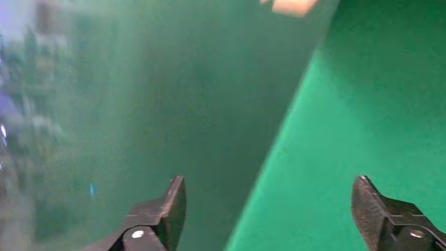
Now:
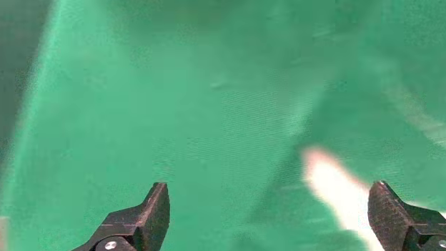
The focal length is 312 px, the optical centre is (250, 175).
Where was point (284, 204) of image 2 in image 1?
out of view
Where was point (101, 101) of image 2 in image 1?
[351, 168]
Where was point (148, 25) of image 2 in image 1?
[415, 97]
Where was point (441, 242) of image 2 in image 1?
on the gripper
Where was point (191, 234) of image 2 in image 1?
out of view
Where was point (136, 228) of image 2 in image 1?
on the gripper
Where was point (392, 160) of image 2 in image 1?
out of view
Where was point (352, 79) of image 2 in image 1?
out of view
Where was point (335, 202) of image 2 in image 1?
out of view
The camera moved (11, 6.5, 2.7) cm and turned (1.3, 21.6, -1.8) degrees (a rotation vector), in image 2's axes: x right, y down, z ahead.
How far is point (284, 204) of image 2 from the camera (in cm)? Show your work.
In image 1: out of view, so can't triangulate
Depth by eye ≈ 22.4 cm
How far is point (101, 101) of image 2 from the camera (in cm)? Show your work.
In image 1: (351, 168)
Lens distortion: small
With the camera's turn undone = (351, 168) rotated by (-1.3, -21.6, 1.8) degrees = (230, 177)
Shift in x = 230 - 101 = 129 px
Pixels from centre = 230 - 250 = -20 px
Depth = (focal length × move right - pixels from centre × move ahead) / shift = (312 × 11 - (-20) × 2.7) / 129 = (3432 - (-54)) / 129 = 3486 / 129 = 27.0 cm
